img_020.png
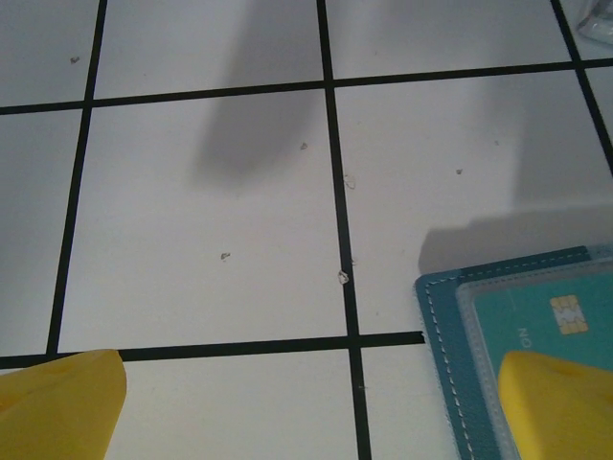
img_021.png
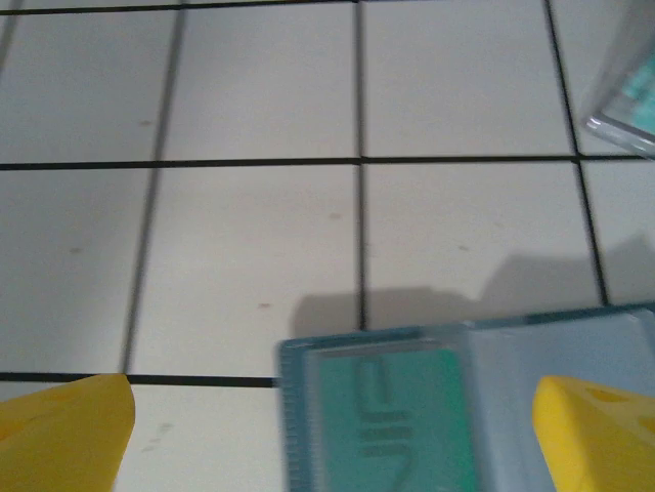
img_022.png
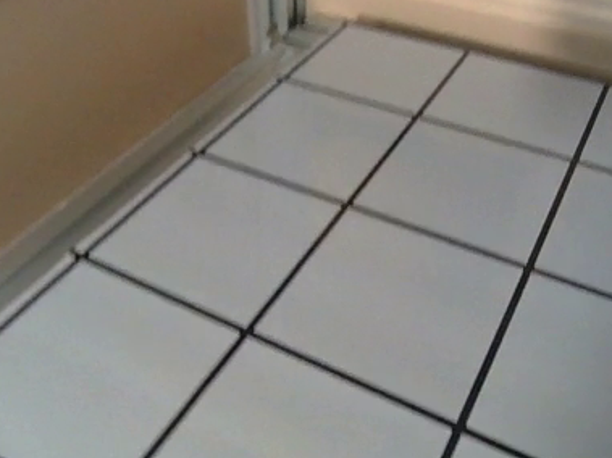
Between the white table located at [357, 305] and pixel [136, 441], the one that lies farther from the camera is the white table located at [357, 305].
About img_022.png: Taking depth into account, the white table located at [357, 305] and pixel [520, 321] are 7.4 cm apart.
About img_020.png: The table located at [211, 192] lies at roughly 14.0 cm from the camera.
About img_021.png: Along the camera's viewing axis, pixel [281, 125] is 20.0 cm out.
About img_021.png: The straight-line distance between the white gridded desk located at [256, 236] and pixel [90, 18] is 16.8 cm.
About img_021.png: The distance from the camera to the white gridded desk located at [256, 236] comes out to 18.3 cm.
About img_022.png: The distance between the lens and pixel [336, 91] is 43.7 cm.
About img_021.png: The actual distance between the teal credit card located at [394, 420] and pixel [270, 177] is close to 11.8 cm.
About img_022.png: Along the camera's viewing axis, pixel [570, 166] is 37.4 cm out.
